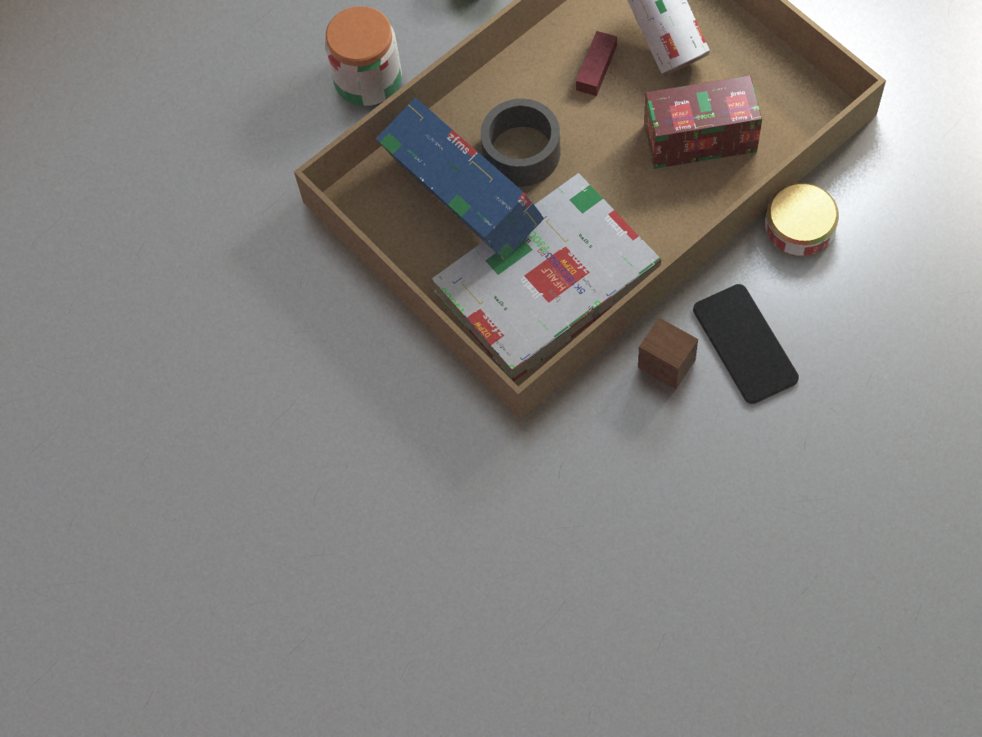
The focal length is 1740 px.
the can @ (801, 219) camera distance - 6.8 ft.
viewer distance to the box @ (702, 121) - 6.8 ft.
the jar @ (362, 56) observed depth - 7.0 ft.
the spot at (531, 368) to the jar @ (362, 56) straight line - 1.4 ft.
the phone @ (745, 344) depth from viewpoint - 6.7 ft.
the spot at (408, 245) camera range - 7.0 ft.
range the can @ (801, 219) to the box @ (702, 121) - 0.5 ft.
